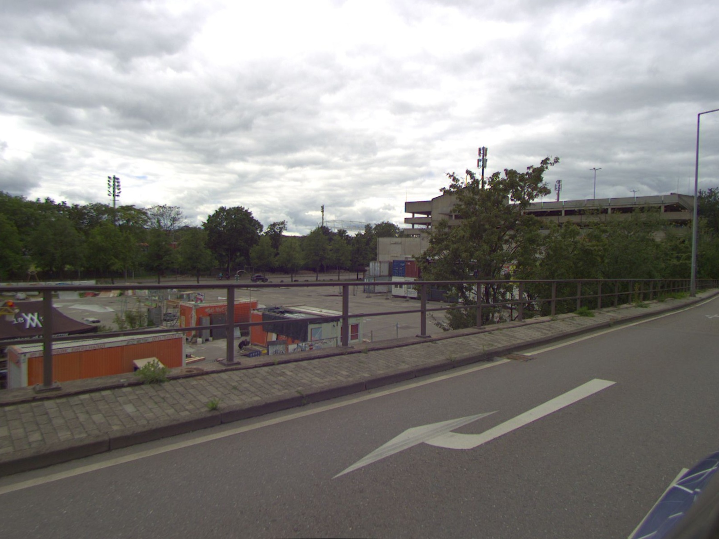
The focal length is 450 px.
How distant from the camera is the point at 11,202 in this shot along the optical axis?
74918mm

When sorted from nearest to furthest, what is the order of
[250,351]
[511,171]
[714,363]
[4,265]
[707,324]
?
[714,363]
[707,324]
[511,171]
[250,351]
[4,265]

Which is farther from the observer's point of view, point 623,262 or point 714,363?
point 623,262

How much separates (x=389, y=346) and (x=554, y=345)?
79.2ft

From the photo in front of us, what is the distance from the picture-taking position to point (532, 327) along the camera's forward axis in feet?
34.8

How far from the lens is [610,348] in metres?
8.94

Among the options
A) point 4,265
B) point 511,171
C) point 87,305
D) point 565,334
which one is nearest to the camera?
point 565,334

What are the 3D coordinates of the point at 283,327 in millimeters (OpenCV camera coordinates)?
(-4741, 3506, 27623)

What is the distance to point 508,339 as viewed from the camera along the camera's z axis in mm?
8958

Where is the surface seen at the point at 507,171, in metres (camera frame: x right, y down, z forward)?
(6.01, -3.85, 18.68)

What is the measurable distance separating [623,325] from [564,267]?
13.0 feet

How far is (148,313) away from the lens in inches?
1404

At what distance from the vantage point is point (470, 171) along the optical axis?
17048mm

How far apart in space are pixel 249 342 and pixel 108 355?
45.3ft

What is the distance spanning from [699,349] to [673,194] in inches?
3389

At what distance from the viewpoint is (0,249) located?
60.3 metres

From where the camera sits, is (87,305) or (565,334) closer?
(565,334)

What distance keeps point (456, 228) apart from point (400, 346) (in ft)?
59.9

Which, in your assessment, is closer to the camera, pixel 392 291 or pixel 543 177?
pixel 543 177

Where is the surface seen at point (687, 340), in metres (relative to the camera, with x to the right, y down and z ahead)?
(7.06, 1.47, 10.16)

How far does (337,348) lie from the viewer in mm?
27967

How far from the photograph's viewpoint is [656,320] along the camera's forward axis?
1413cm

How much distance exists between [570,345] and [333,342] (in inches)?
675
